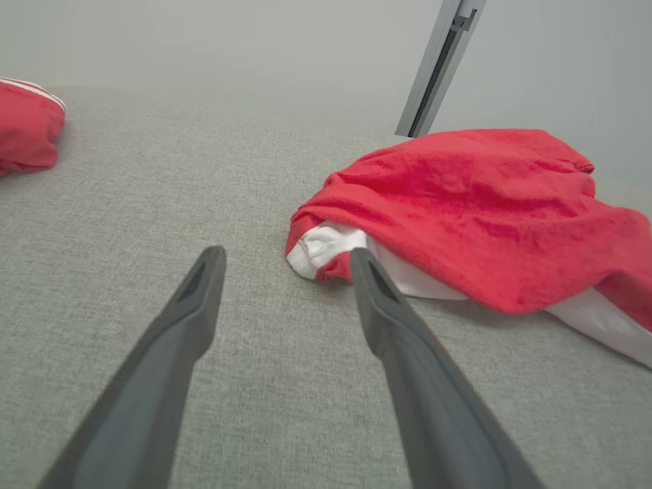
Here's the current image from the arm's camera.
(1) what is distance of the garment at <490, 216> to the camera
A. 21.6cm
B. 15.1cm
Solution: A
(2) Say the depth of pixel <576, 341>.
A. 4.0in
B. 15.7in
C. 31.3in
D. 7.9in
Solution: D
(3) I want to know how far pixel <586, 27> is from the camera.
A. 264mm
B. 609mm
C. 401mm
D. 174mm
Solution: B
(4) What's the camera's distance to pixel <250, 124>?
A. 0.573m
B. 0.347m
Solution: B
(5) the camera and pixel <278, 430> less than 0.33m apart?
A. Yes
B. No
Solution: A
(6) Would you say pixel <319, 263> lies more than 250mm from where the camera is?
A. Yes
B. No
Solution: B
